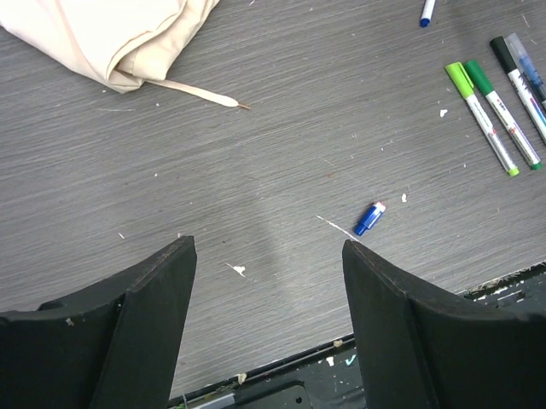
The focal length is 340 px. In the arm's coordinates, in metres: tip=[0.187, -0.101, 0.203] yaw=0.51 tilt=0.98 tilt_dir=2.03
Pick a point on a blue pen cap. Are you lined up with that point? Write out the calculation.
Blue pen cap: pixel (378, 209)
Going straight down, the gripper lands at: (254, 240)
Error right in the picture ≈ 0.125 m
Error up in the picture ≈ 0.033 m
Picture right, in the arm's axes = (cos(yaw), sin(yaw)) = (cos(0.51), sin(0.51)) = (0.873, 0.488)
Picture up, in the arm's axes = (-sin(yaw), cos(yaw)) = (-0.488, 0.873)
Move = error right * picture right + error up * picture up = 0.125 * (0.873, 0.488) + 0.033 * (-0.488, 0.873) = (0.093, 0.090) m
New position = tip + move = (0.187, -0.101) + (0.093, 0.090) = (0.280, -0.011) m
Length of the move = sqrt(0.093^2 + 0.090^2) = 0.129 m
Lined up (within 0.02 m)? 0.129 >= 0.02, so no
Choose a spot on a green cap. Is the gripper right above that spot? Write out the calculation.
Green cap: pixel (455, 70)
Going straight down, the gripper lands at: (254, 240)
Error right in the picture ≈ 0.216 m
Error up in the picture ≈ 0.186 m
Picture right, in the arm's axes = (cos(yaw), sin(yaw)) = (cos(0.51), sin(0.51)) = (0.873, 0.488)
Picture up, in the arm's axes = (-sin(yaw), cos(yaw)) = (-0.488, 0.873)
Move = error right * picture right + error up * picture up = 0.216 * (0.873, 0.488) + 0.186 * (-0.488, 0.873) = (0.098, 0.268) m
New position = tip + move = (0.187, -0.101) + (0.098, 0.268) = (0.285, 0.167) m
Length of the move = sqrt(0.098^2 + 0.268^2) = 0.285 m
Lined up (within 0.02 m)? 0.285 >= 0.02, so no
